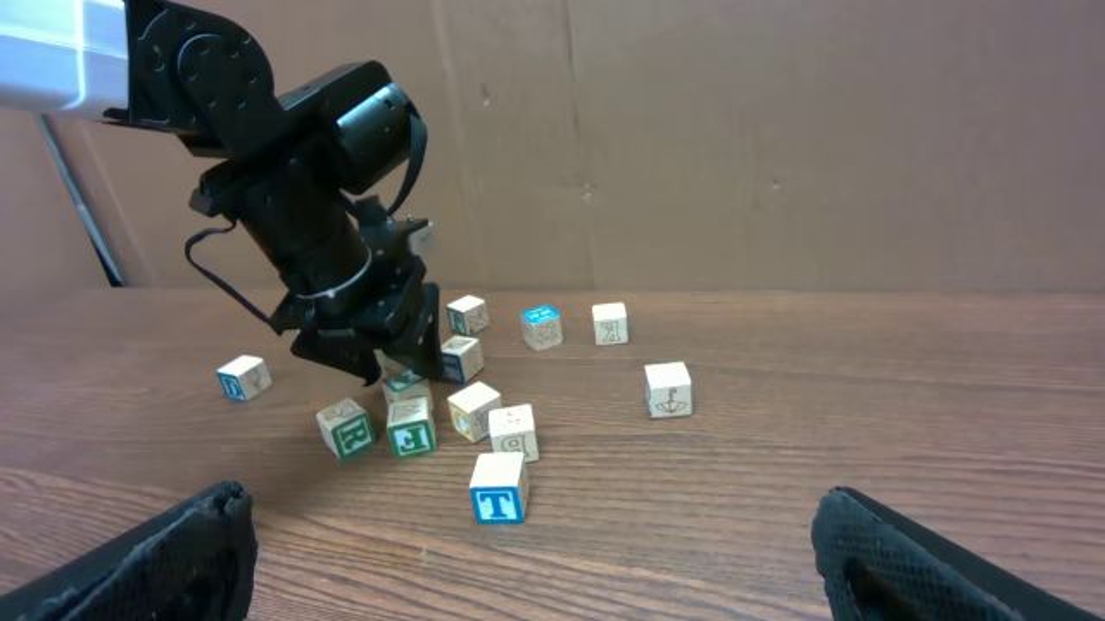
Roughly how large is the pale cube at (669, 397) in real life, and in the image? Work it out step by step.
Actual size ≈ 3.9 cm
Edges: (669, 363), (669, 416)
Apparent size = 416 - 363 = 53 px
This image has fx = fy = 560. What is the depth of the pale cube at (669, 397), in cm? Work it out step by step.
Depth = focal length × actual size / apparent size = 560 × 3.9 / 53 = 41.2 cm
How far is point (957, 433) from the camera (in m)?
0.361
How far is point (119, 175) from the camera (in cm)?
83.7
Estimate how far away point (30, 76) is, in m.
0.232
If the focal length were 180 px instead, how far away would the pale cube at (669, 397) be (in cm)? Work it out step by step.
Depth = focal length × actual size / apparent size = 180 × 3.9 / 53 = 13.2 cm
